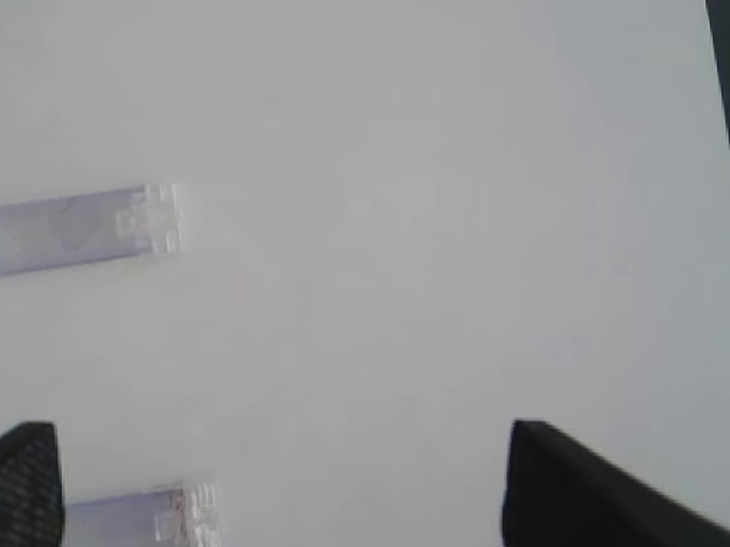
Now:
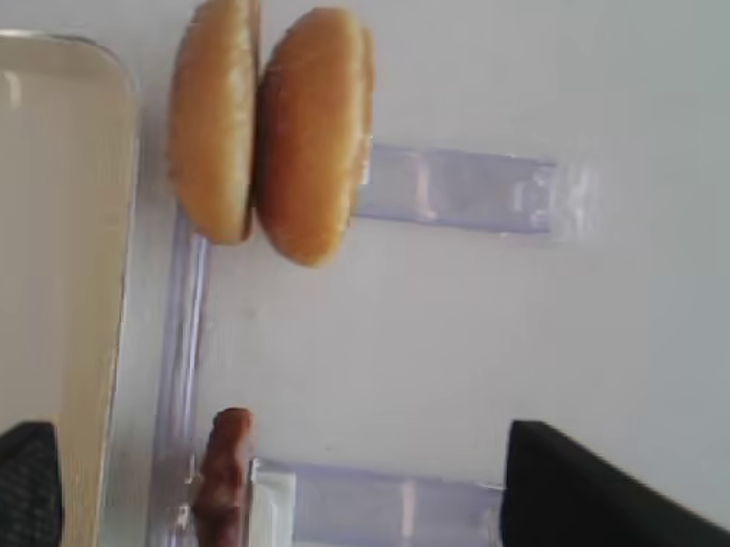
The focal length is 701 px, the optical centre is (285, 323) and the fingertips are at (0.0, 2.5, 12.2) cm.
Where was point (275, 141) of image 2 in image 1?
out of view
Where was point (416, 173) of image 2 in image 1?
[23, 227]
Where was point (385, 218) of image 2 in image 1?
[2, 273]
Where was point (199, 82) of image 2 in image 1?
out of view
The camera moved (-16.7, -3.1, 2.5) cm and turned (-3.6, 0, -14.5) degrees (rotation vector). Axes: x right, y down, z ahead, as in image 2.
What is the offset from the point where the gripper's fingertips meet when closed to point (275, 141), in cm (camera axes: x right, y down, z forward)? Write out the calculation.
Same point in image 1: out of view, so can't triangulate
Depth by eye: about 23.1 cm
Right of the camera = (x - centre x) * depth / focal length = (275 - 285) * 23.1 / 701 = -0.3 cm
Down from the camera = (y - centre y) * depth / focal length = (141 - 323) * 23.1 / 701 = -6.0 cm
From the fingertips = (right, down, depth) - fingertips = (-0.3, -6.0, 23.1) - (0.0, 2.5, 12.2) = (-0.3, -8.5, 10.9) cm
If I closed now, would that point be between the fingertips? no
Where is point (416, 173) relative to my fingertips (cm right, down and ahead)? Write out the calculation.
Same point in image 1: (23, 227)
Lens distortion: small
Without the rotation = (23, 227) rotated by (3.6, 0, 14.5) degrees = (58, 118)
Parallax in x = 58 - 416 = -358 px
Pixels from centre = 58 - 285 = -227 px
Depth = (focal length * move right - pixels from centre * move ahead) / parallax = (701 * (-16.7) - (-227) * 2.5) / (-358) = (-11706.7 - (-567.5)) / (-358) = -11139.2 / (-358) = 31.1 cm
Right of the camera = (x - centre x) * depth / focal length = (416 - 285) * 31.1 / 701 = 5.8 cm
Down from the camera = (y - centre y) * depth / focal length = (173 - 323) * 31.1 / 701 = -6.7 cm
From the fingertips = (right, down, depth) - fingertips = (5.8, -6.7, 31.1) - (0.0, 2.5, 12.2) = (5.8, -9.2, 18.9) cm
If I closed now, would that point be between the fingertips? no
